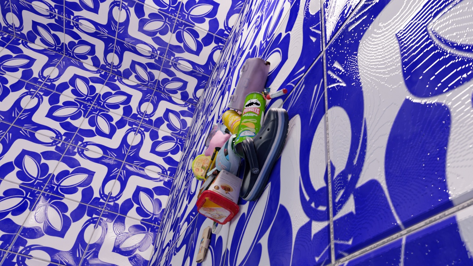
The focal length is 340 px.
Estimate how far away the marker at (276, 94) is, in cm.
100.1
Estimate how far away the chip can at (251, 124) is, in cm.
101.6
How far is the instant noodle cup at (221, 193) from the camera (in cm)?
101.5
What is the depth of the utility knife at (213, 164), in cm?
128.5
